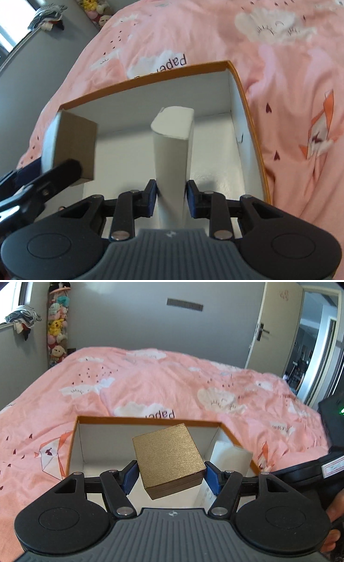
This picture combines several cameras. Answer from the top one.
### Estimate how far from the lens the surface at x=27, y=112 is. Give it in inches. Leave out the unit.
40.1

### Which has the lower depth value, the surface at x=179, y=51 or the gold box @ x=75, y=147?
gold box @ x=75, y=147

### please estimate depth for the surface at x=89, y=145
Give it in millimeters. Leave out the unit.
148

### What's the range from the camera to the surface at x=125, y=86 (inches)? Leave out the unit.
10.0

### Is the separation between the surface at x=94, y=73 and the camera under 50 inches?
Yes.

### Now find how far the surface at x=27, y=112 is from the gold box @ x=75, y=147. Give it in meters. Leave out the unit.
1.393

